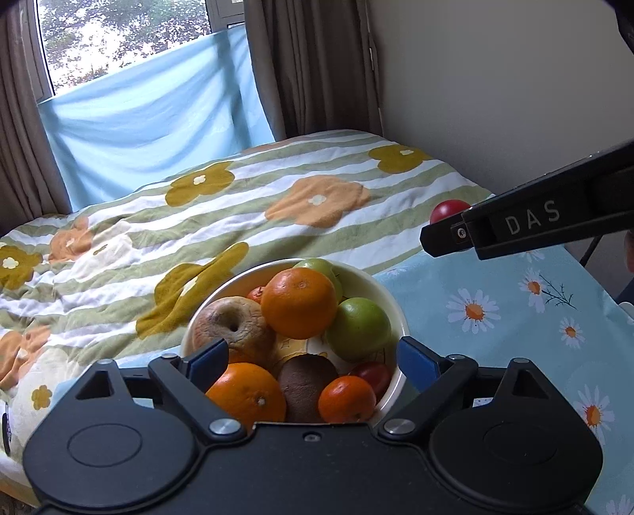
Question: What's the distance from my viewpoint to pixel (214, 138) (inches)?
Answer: Roughly 51.6 inches.

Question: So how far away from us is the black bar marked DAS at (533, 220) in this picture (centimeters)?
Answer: Maybe 7.3 centimeters.

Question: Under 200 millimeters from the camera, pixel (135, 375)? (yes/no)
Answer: yes

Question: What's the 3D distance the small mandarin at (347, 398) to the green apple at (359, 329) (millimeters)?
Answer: Around 59 millimeters.

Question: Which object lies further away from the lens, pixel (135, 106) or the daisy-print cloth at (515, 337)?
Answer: Pixel (135, 106) is farther.

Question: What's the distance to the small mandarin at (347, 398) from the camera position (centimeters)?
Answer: About 17.9 centimeters.

